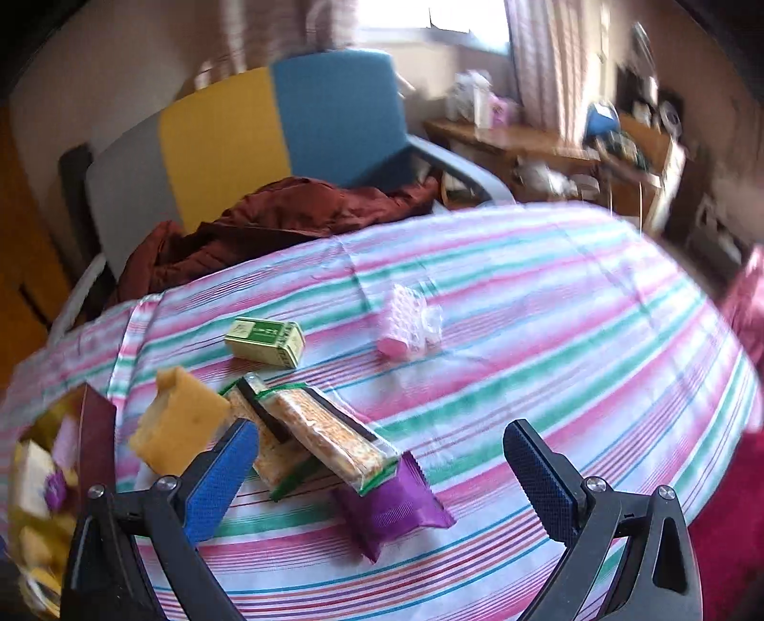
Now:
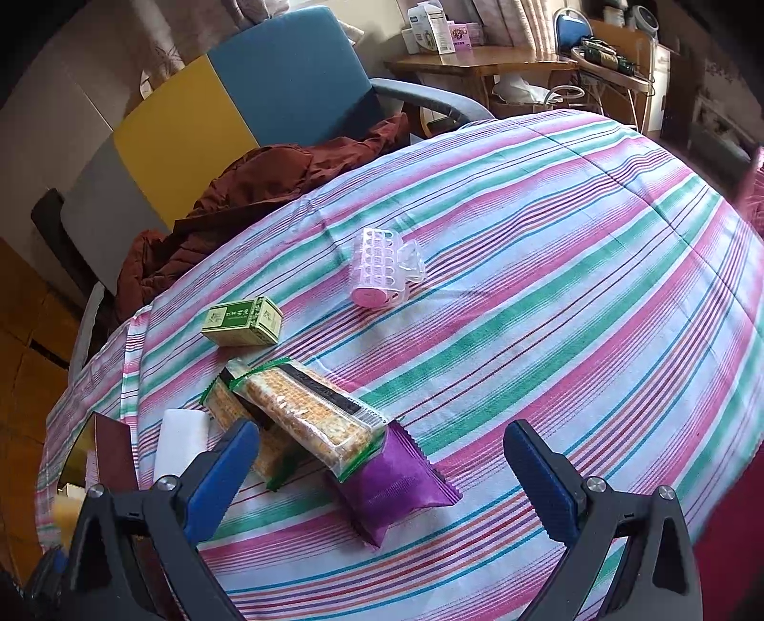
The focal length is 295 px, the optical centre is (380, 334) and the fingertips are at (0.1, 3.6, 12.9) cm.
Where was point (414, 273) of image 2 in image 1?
[433, 335]
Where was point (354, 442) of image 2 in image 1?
[373, 464]
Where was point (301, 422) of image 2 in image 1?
[327, 441]
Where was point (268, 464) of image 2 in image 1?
[277, 474]
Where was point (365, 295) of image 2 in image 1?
[391, 344]
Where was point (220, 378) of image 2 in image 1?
[236, 386]
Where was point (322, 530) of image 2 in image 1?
[317, 543]
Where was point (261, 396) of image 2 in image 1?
[288, 412]
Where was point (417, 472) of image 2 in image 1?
[422, 496]
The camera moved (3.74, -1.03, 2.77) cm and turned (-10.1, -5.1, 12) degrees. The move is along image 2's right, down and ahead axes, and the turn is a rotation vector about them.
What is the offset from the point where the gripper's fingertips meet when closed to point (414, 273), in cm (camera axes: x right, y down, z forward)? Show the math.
Same point in image 1: (433, 335)
Lens distortion: small
Without the rotation = (433, 335) rotated by (10.1, 5.1, -12) degrees = (455, 268)
Disparity in x = 455 - 414 = 41 px
Pixels from centre = 455 - 380 = 75 px
Depth = (focal length * move right - pixels from centre * move ahead) / disparity = (295 * 3.74 - 75 * 2.77) / 41 = (1103.3 - 207.75) / 41 = 895.55 / 41 = 21.8 cm
Right of the camera = (x - centre x) * depth / focal length = (414 - 380) * 21.8 / 295 = 2.5 cm
Down from the camera = (y - centre y) * depth / focal length = (273 - 334) * 21.8 / 295 = -4.5 cm
From the fingertips = (right, down, depth) - fingertips = (2.5, -4.5, 21.8) - (0.1, 3.6, 12.9) = (2.4, -8.1, 8.9) cm
Would closing now pinch that exact spot? no
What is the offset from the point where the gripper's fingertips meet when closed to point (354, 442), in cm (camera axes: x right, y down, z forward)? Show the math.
Same point in image 1: (373, 464)
Lens distortion: small
Without the rotation = (373, 464) rotated by (10.1, 5.1, -12) degrees = (419, 403)
Disparity in x = 419 - 354 = 65 px
Pixels from centre = 419 - 380 = 39 px
Depth = (focal length * move right - pixels from centre * move ahead) / disparity = (295 * 3.74 - 39 * 2.77) / 65 = (1103.3 - 108.03) / 65 = 995.27 / 65 = 15.3 cm
Right of the camera: about -1.4 cm
Down from the camera: about 5.9 cm
From the fingertips = (right, down, depth) - fingertips = (-1.4, 5.9, 15.3) - (0.1, 3.6, 12.9) = (-1.5, 2.3, 2.4) cm
Would closing now pinch that exact spot? no
